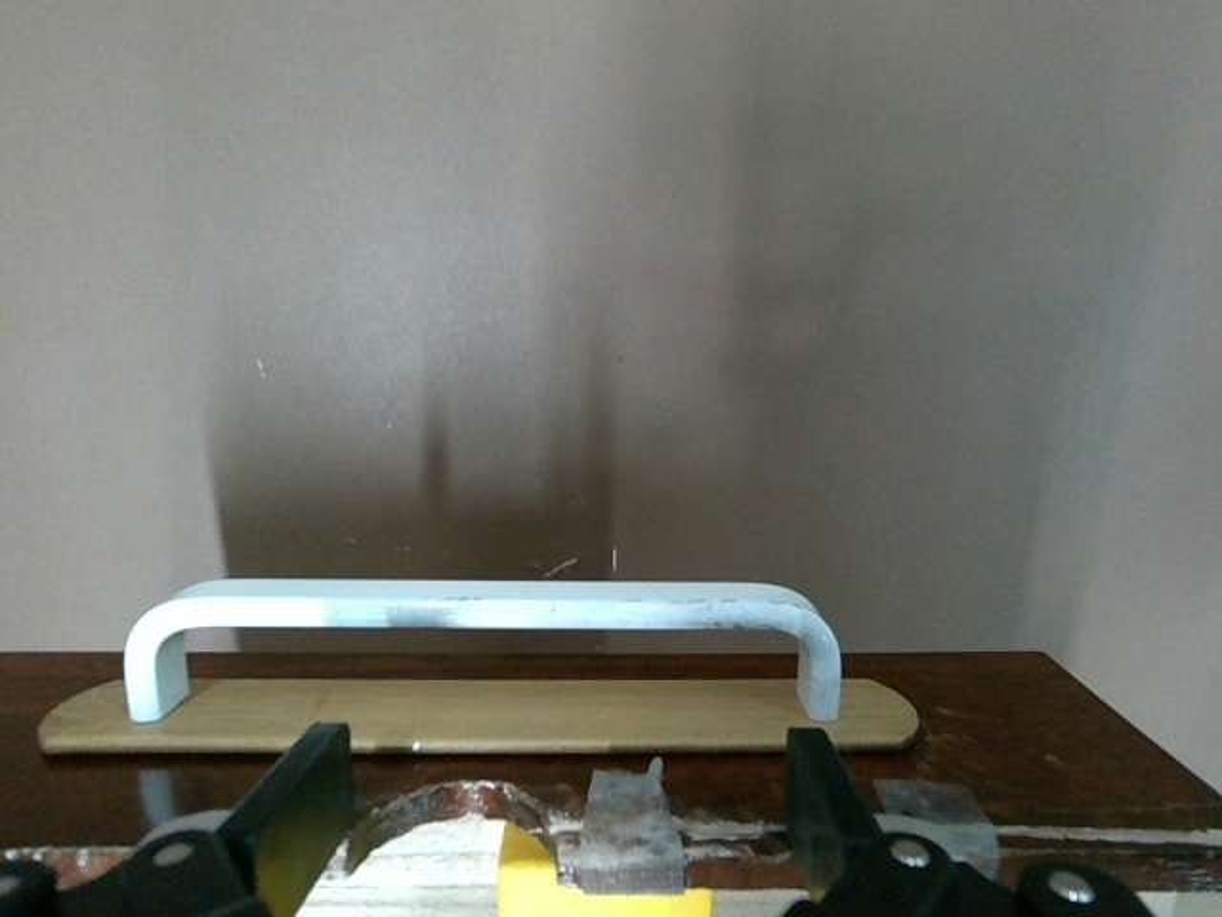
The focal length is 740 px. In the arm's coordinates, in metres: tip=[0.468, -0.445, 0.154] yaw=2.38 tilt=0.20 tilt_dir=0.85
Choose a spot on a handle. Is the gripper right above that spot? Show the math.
Handle: pixel (476, 606)
Spot straight below the gripper: (589, 504)
Error right in the picture ~ -0.024 m
Error up in the picture ~ 0.018 m (as if seen from straight overhead; perspective puts the point's pixel below the landing spot)
Picture right, in the arm's axes = (cos(yaw), sin(yaw)) = (cos(2.38), sin(2.38)) = (-0.724, 0.690)
Picture up, in the arm's axes = (-sin(yaw), cos(yaw)) = (-0.690, -0.724)
Move = error right * picture right + error up * picture up = -0.024 * (-0.724, 0.690) + 0.018 * (-0.690, -0.724) = (0.005, -0.030) m
Goal = tip + move = (0.468, -0.445) + (0.005, -0.030) = (0.473, -0.475) m
Distance to move = sqrt(0.005**2 + (-0.030)**2) = 0.030 m
Lined up (within 0.02 m)? 0.030 >= 0.02, so no
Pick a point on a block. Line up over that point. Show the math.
Block: pixel (527, 875)
Spot straight below the gripper: (589, 504)
Error right in the picture ~ -0.008 m
Error up in the picture ~ -0.022 m
Picture right, in the arm's axes = (cos(yaw), sin(yaw)) = (cos(2.38), sin(2.38)) = (-0.724, 0.690)
Picture up, in the arm's axes = (-sin(yaw), cos(yaw)) = (-0.690, -0.724)
Move = error right * picture right + error up * picture up = -0.008 * (-0.724, 0.690) + (-0.022) * (-0.690, -0.724) = (0.021, 0.010) m
Goal = tip + move = (0.468, -0.445) + (0.021, 0.010) = (0.489, -0.435) m
Distance to move = sqrt(0.021**2 + 0.010**2) = 0.023 m
Lined up before the move (within 0.02 m)? 0.023 >= 0.02, so no
